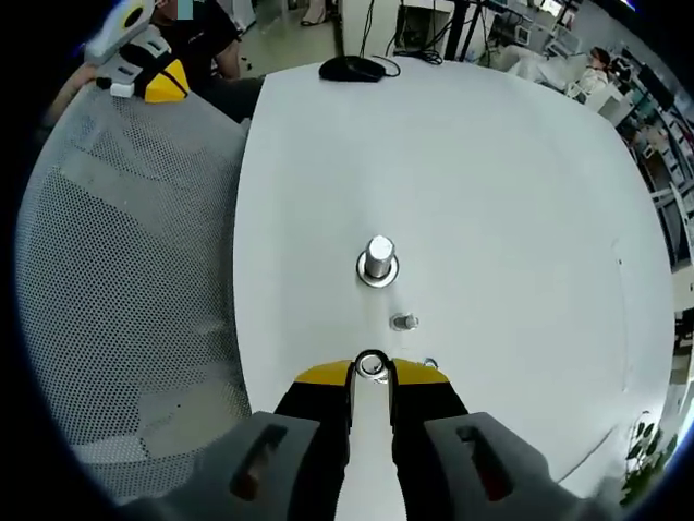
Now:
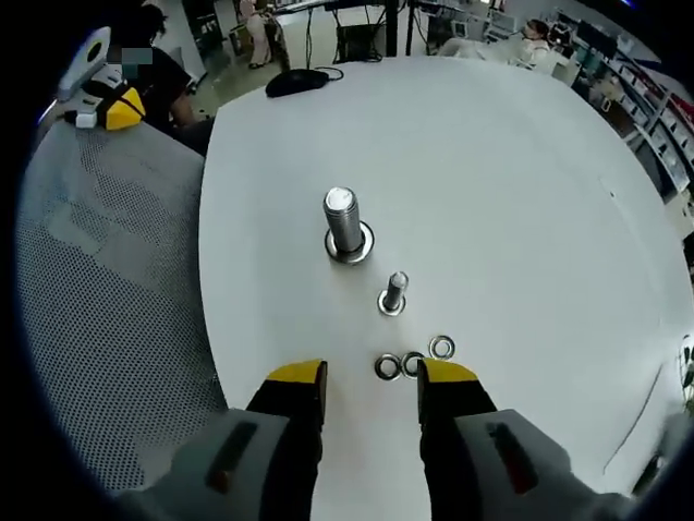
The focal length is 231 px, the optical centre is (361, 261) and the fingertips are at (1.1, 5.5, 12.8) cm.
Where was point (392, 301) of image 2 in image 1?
[402, 327]
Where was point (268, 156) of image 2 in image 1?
[313, 151]
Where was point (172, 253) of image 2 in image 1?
[205, 220]
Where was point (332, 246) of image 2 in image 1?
[362, 268]
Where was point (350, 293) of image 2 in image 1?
[367, 310]
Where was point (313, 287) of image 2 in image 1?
[337, 297]
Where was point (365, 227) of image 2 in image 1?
[394, 259]
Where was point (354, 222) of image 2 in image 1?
[387, 263]
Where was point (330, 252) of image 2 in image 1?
[358, 272]
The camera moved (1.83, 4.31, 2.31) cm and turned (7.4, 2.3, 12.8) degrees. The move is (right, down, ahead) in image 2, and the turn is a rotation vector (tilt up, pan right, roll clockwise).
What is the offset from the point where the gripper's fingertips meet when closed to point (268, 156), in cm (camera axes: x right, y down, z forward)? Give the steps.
Match in image 1: (313, 151)
Lens distortion: too large to triangulate
Depth by eye ≈ 24.0 cm
Right of the camera ≈ -11.1 cm
Down from the camera ≈ -12.6 cm
From the fingertips = (right, down, depth) - fingertips = (-11.1, -12.6, 24.0) - (1.1, 5.5, 12.8) = (-12.2, -18.1, 11.2) cm
Between the fingers? no
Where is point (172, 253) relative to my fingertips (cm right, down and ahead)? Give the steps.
Match in image 1: (205, 220)
Lens distortion: too large to triangulate
Depth by eye ≈ 19.1 cm
Right of the camera ≈ -20.8 cm
Down from the camera ≈ -0.8 cm
From the fingertips = (right, down, depth) - fingertips = (-20.8, -0.8, 19.1) - (1.1, 5.5, 12.8) = (-21.9, -6.3, 6.3) cm
Between the fingers? no
